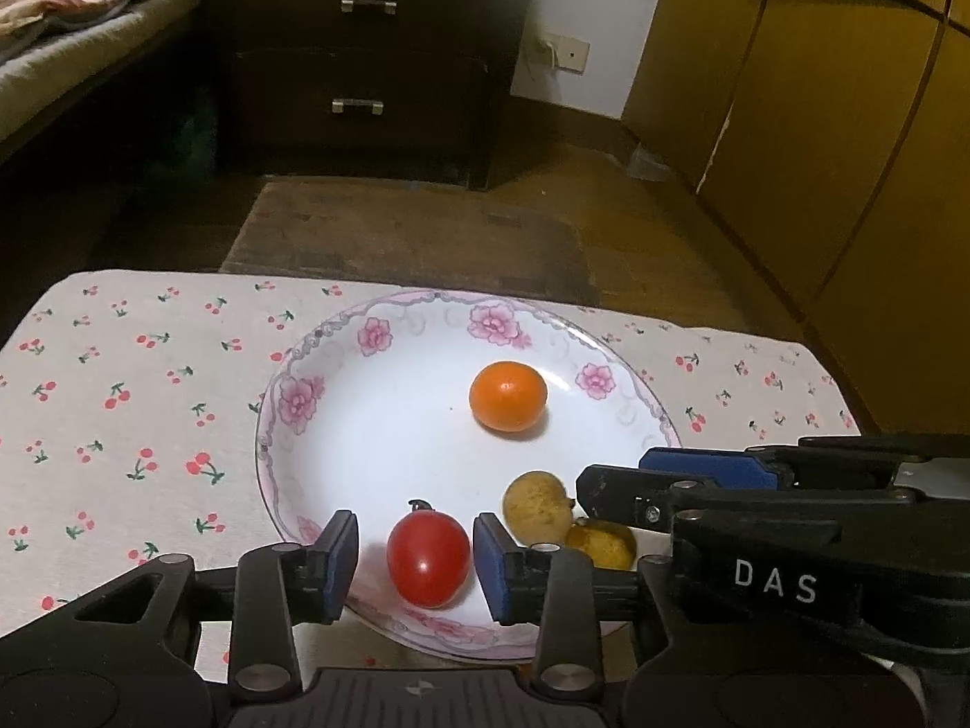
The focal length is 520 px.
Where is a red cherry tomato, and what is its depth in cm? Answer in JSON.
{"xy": [429, 546], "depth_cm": 17.2}
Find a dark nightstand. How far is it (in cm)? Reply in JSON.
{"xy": [364, 55], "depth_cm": 75.1}
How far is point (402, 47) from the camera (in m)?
0.74
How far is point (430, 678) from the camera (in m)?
0.06
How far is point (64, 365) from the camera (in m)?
0.24
